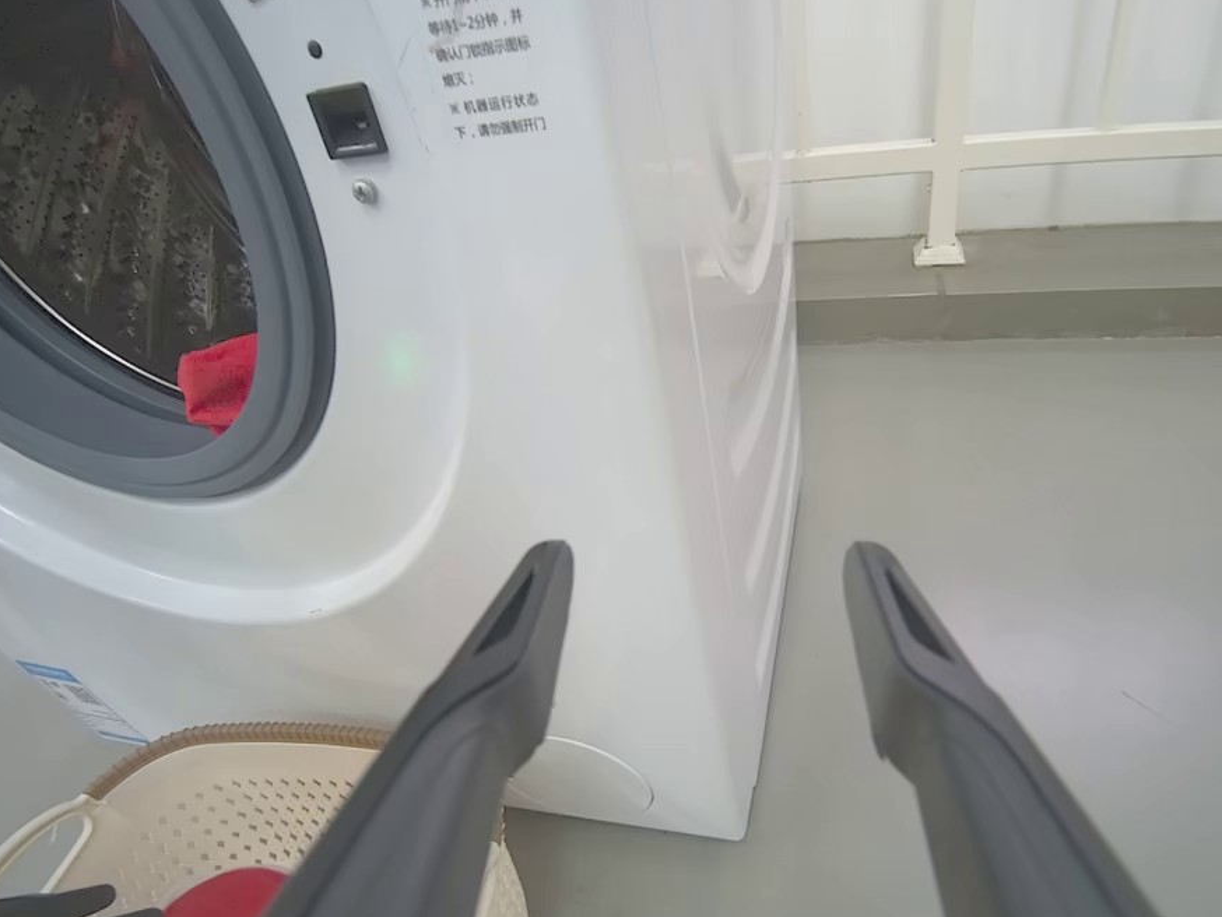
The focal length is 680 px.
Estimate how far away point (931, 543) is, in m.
0.717
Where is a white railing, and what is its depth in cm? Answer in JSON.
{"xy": [950, 153], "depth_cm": 101.9}
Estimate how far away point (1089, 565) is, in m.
0.661
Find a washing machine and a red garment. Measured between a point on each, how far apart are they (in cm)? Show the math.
Washing machine: pixel (403, 160), depth ≈ 23.2 cm
Red garment: pixel (217, 369), depth ≈ 35.4 cm
Gap in the image plane ≈ 15.6 cm
Depth gap = 35.4 − 23.2 = 12.2 cm
Straight-line distance = √(gap in the image plane² + depth gap²) = √(15.6² + 12.2²) = 19.8 cm
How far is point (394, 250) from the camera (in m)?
0.255
